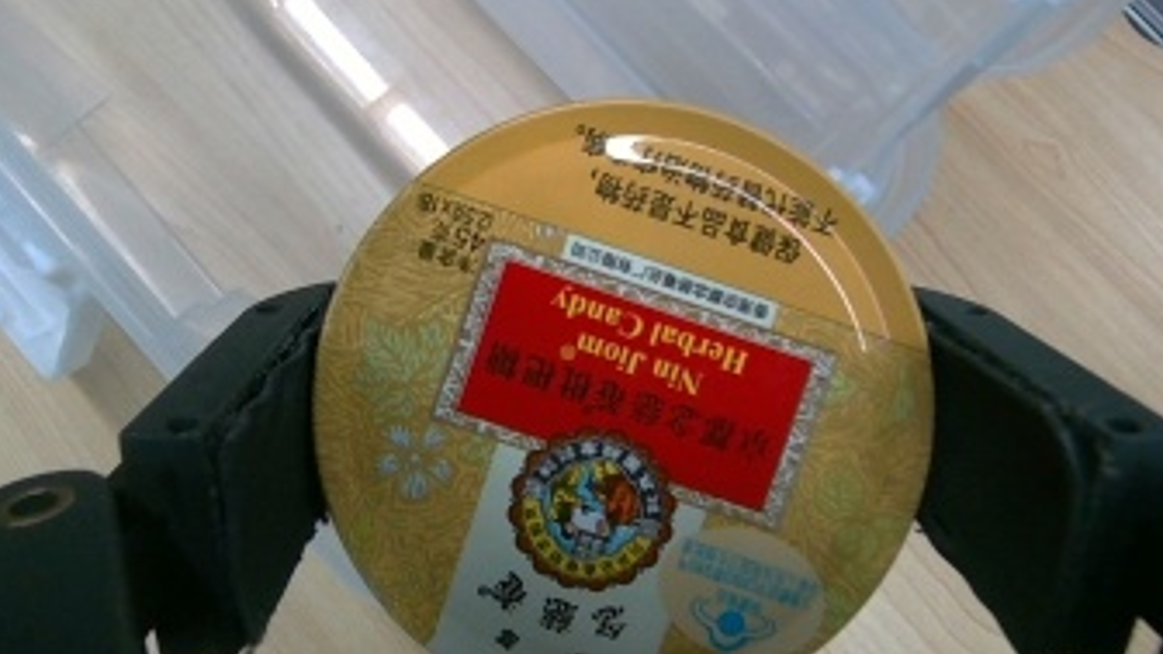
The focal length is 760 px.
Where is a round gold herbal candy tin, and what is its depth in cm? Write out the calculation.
Position in the image: (624, 420)
Edge pixels: (316, 396), (929, 396)
Apparent size = 929 - 316 = 613 px
Physical size ≈ 6.6 cm
Distance = focal length · physical size / apparent size = 760 · 6.6 / 613 = 8.2 cm
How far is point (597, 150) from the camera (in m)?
0.08
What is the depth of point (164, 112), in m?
0.28
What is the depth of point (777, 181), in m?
0.08
